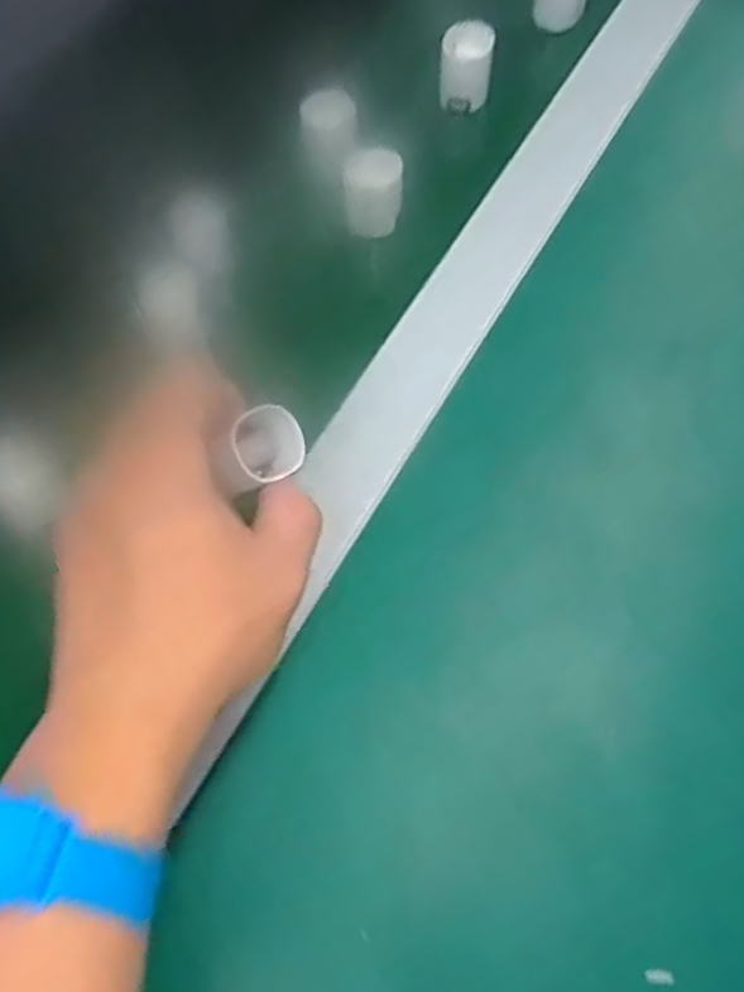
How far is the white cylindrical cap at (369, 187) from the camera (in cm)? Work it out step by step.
Edge pixels: (373, 146), (373, 239)
Real size ≈ 4.9 cm
Size in pixels = 239 - 146 = 93 px
Focal length ≈ 880 px
Distance from the camera = focal length × real size / size in pixels = 880 × 4.9 / 93 = 46.4 cm
